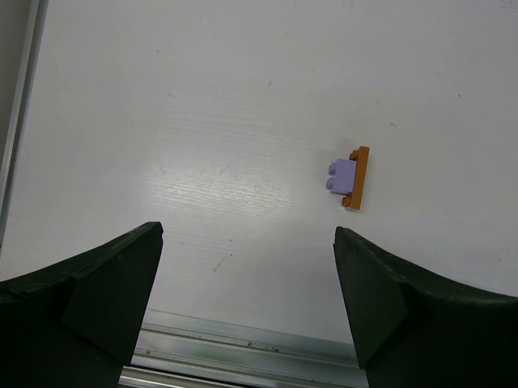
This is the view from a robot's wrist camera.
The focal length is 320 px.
[request] Say someone nudges the thin brown-orange lego located at 356,179 straight toward the middle of the picture. Would it slide left or right?
[reply] Left
[request] If this photo were placed immediately to the right of another photo, would the thin brown-orange lego located at 356,179 be closer to the join than to this photo's outer edge?
[reply] No
